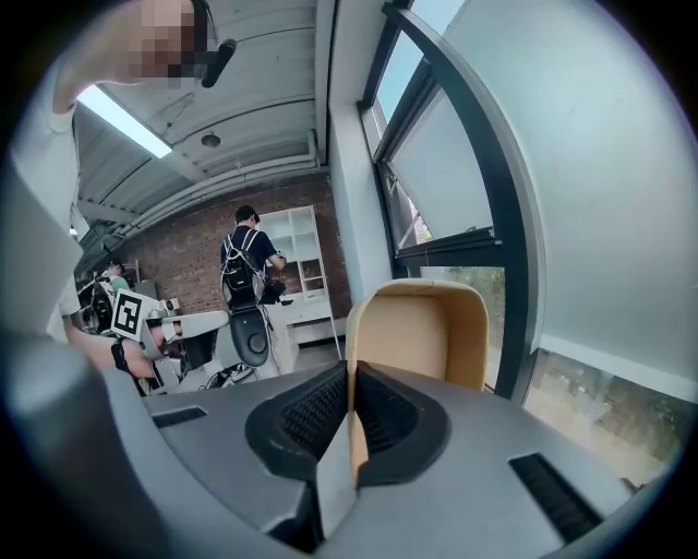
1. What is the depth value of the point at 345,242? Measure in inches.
72.7
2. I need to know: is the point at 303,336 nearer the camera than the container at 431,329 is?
no
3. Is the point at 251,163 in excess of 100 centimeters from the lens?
yes
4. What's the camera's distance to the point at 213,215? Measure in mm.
1989
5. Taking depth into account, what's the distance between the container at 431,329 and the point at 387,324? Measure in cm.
4.6
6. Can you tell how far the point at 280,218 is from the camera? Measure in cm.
194.1
